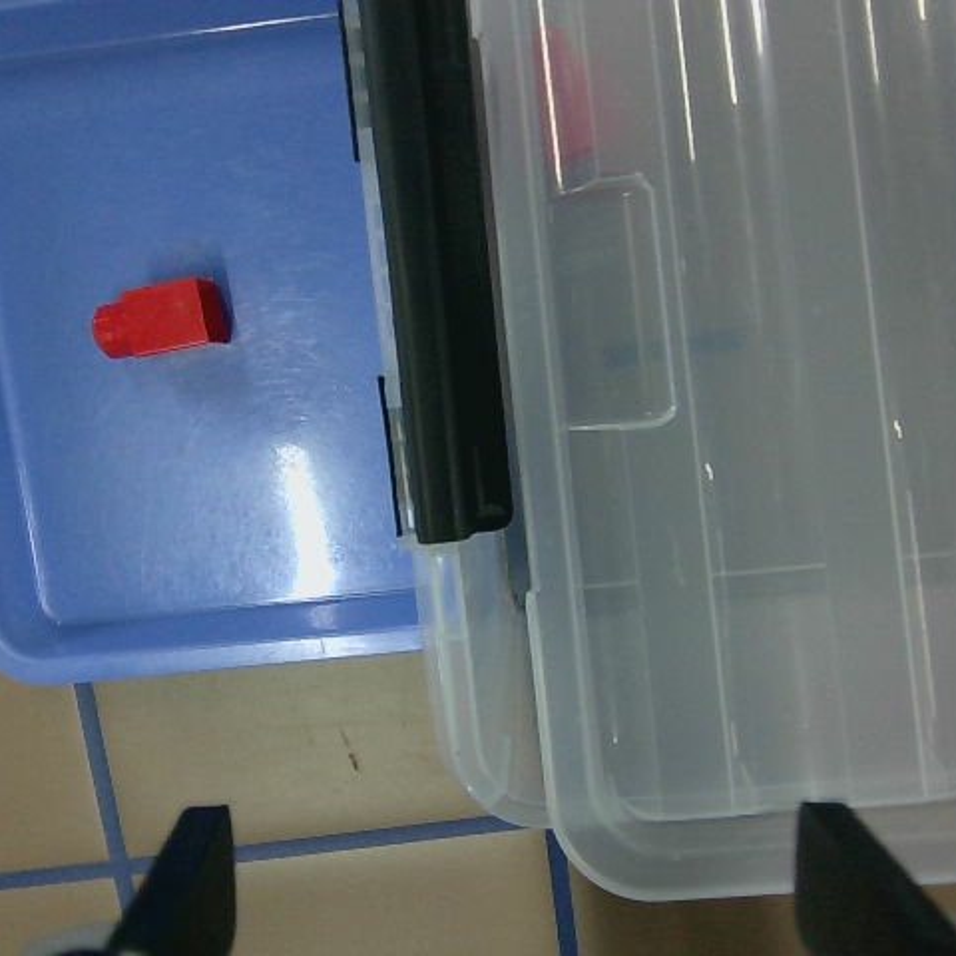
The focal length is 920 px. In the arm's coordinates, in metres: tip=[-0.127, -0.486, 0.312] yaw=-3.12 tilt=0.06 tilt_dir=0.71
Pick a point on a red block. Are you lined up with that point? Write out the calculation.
Red block: at (168, 317)
Going straight down, the gripper lands at: (499, 508)
Gap right in the picture ≈ -0.156 m
Gap up in the picture ≈ 0.097 m
Picture right, in the arm's axes = (cos(yaw), sin(yaw)) = (cos(-3.12), sin(-3.12)) = (-1.000, -0.022)
Picture up, in the arm's axes = (-sin(yaw), cos(yaw)) = (0.022, -1.000)
Move = gap right × picture right + gap up × picture up = -0.156 × (-1.000, -0.022) + 0.097 × (0.022, -1.000) = (0.158, -0.094) m
Goal = tip + move = (-0.127, -0.486) + (0.158, -0.094) = (0.031, -0.580) m
Length of the move = √(0.158² + (-0.094)²) = 0.184 m
Lined up (within 0.02 m)? 0.184 ≥ 0.02, so no
